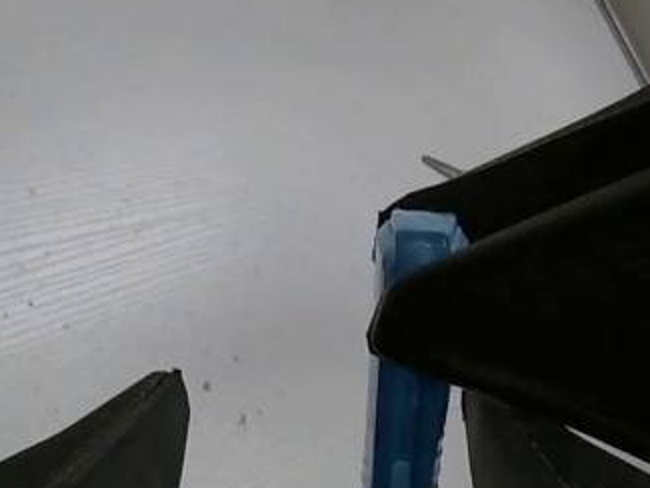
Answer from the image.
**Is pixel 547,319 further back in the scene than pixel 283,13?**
nope

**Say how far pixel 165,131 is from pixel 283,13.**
About 5.7 inches, straight-line.

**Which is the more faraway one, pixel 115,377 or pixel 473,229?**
The more distant is pixel 115,377.

